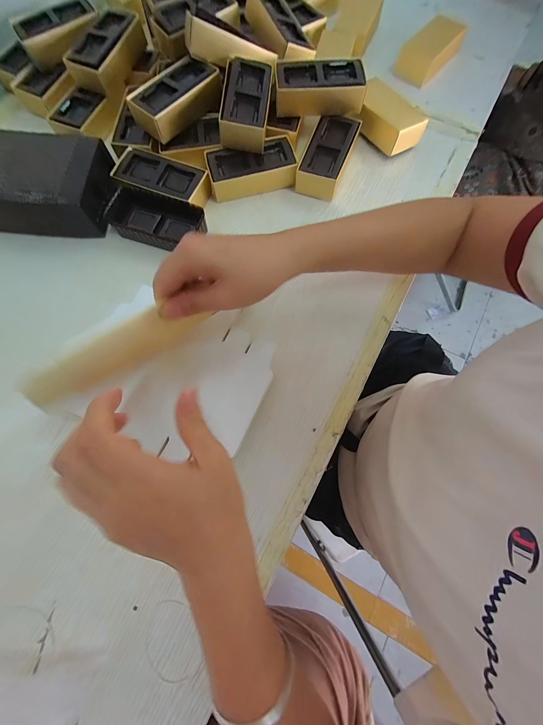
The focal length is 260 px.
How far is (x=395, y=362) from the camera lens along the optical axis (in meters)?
0.471

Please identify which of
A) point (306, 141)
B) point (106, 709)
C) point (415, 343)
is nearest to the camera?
point (106, 709)

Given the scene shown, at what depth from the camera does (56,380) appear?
0.559 ft

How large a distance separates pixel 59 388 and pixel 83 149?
33.5 cm

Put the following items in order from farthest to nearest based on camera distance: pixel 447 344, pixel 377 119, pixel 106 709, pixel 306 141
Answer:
1. pixel 447 344
2. pixel 306 141
3. pixel 377 119
4. pixel 106 709

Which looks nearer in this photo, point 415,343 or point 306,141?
point 306,141

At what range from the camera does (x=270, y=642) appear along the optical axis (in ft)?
0.538

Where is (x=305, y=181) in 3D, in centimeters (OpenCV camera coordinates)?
(4.4, -23.8, 34.6)

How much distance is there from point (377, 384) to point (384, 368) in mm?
36

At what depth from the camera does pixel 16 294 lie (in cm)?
32.6

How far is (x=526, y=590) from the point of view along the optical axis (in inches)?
5.41

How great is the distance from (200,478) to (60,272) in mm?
345

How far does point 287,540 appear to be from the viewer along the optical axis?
25.3 centimetres

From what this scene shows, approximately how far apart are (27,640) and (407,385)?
1.567ft

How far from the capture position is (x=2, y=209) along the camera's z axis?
31.1 centimetres

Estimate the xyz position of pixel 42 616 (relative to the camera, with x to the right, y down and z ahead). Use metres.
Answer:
(-0.209, 0.232, 0.239)

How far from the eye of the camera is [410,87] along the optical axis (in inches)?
16.14

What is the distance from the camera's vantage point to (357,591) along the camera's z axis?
0.844 meters

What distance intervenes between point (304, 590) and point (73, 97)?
4.018ft

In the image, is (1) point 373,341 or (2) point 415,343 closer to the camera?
(1) point 373,341

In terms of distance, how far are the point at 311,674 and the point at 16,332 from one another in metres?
0.748

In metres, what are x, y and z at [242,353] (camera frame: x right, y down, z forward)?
(-0.033, -0.010, 0.295)
